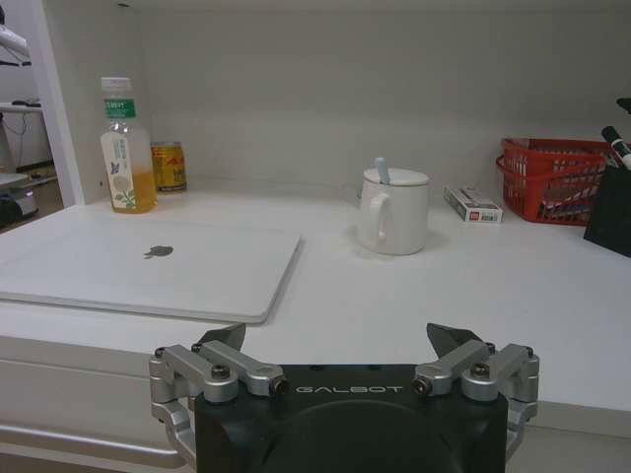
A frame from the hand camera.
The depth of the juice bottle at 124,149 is 57.4 cm.
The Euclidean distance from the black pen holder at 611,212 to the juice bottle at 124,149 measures 69.6 cm.
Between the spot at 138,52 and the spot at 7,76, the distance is 375.3 cm.
